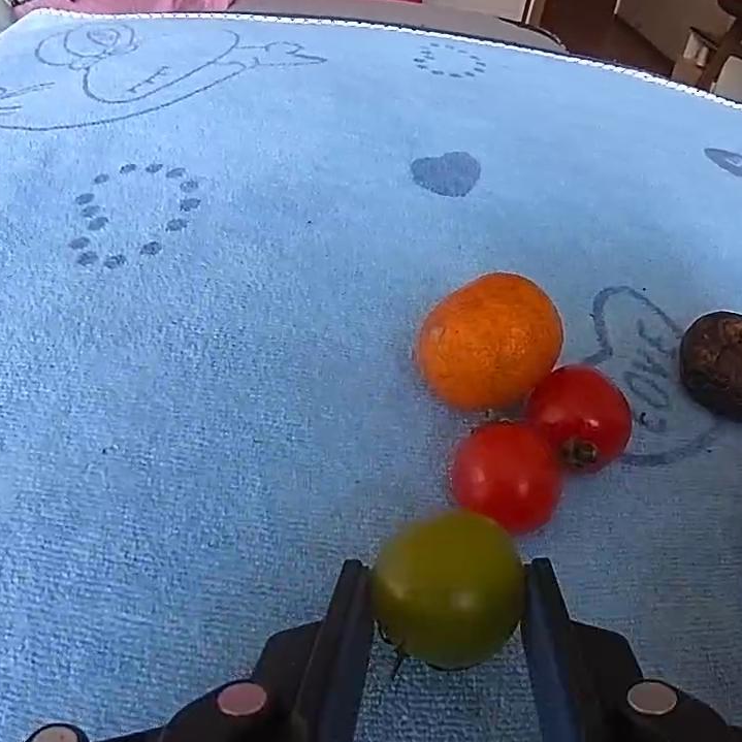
Which one is more in the foreground, the orange at (490, 343) or the green tomato at (450, 575)? Reply in plain English.
the green tomato

Tell me the distance between the orange at (490, 343) and the green tomato at (450, 575). Reply in plain English.
My estimate is 6.7cm.

Tell me how wide the orange at (490, 343) is. Reply in plain English.
Something like 3.9cm.

the depth at the blue towel at (60, 402)? Reply in plain English.
I'd estimate 14.7cm.

